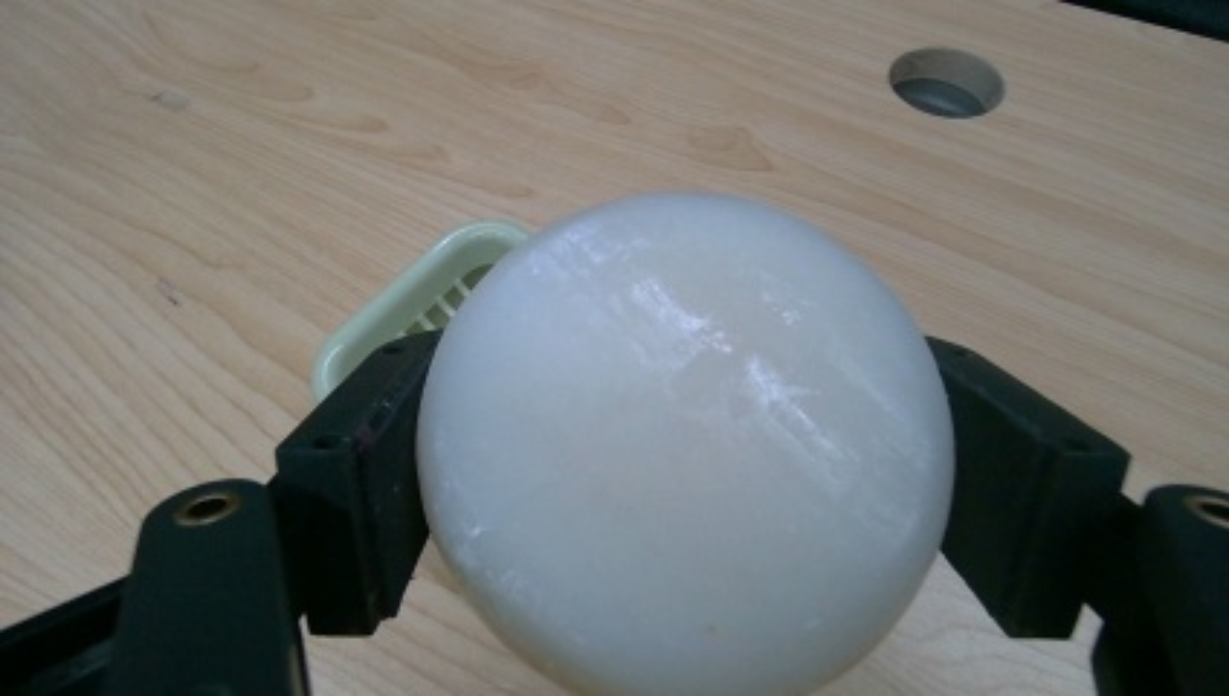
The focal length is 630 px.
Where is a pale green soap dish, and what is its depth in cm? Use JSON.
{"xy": [413, 308], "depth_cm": 20.4}
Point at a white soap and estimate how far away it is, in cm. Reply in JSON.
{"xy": [685, 421], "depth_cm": 6.8}
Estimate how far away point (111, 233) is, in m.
0.266
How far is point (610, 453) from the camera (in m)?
0.068
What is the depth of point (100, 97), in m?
0.315
